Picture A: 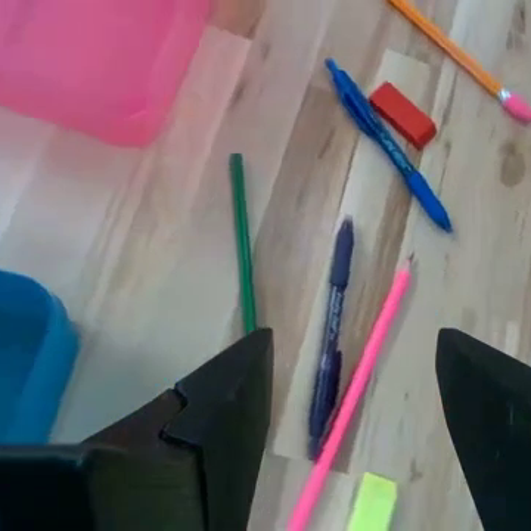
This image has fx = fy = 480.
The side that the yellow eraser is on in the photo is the right.
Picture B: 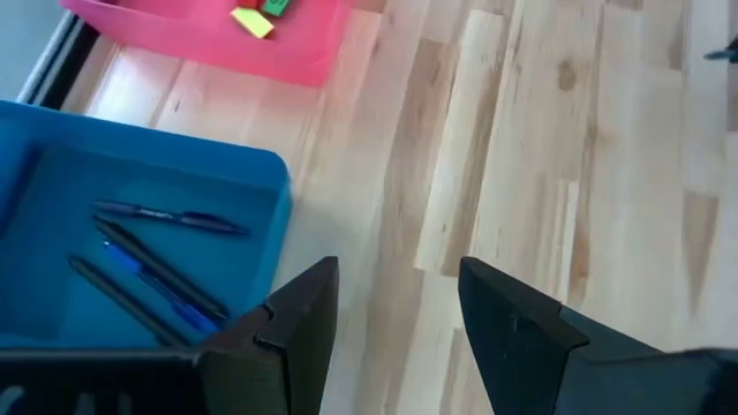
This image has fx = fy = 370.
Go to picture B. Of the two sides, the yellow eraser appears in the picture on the left.
